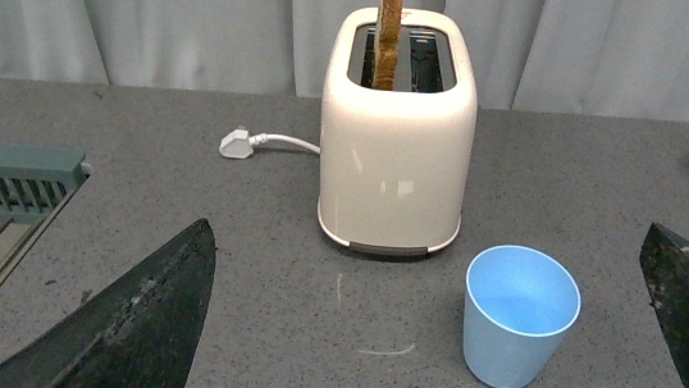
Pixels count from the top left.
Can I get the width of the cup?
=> Approximately 2.9 inches.
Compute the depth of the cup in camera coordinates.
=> Approximately 15.6 inches.
